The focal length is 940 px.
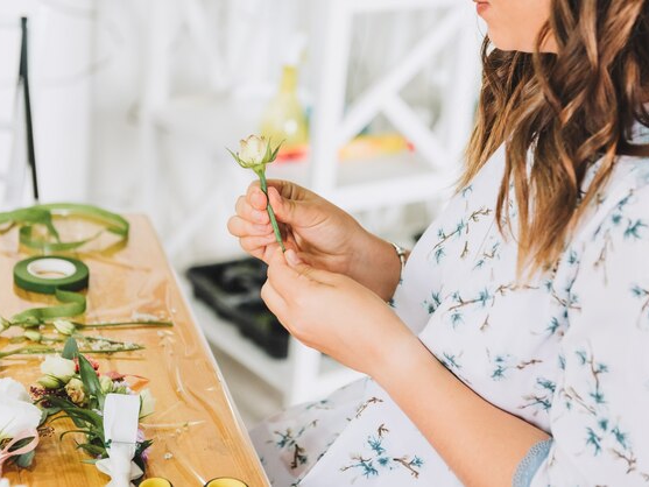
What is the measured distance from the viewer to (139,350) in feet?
3.41

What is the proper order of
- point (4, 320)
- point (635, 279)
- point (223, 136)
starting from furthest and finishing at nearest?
1. point (223, 136)
2. point (4, 320)
3. point (635, 279)

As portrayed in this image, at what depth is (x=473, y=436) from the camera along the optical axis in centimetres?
86

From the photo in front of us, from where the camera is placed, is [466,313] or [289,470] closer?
[466,313]

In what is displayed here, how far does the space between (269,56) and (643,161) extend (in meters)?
1.86

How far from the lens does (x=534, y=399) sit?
34.7 inches

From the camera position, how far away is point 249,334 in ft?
7.68

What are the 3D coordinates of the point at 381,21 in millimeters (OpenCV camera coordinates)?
(149, -581, 2459)

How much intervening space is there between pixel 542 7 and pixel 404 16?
1648 mm

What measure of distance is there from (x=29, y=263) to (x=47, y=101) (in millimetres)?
1022

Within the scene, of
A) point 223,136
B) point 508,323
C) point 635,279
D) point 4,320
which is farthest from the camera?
point 223,136

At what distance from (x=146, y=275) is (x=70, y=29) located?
1090mm

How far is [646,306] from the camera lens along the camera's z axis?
2.40ft

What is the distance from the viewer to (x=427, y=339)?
0.93 m

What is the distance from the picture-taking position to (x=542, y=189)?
830mm

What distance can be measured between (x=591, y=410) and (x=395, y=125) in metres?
1.58

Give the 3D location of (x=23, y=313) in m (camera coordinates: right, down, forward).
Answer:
(-0.34, 0.08, 1.05)

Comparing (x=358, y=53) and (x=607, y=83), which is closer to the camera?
(x=607, y=83)

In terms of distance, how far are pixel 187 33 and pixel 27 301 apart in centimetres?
142

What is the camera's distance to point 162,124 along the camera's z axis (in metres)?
2.29

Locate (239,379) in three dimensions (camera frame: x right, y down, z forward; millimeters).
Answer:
(-221, 353, 2448)

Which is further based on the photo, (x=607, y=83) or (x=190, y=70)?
(x=190, y=70)

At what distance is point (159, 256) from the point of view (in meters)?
1.26
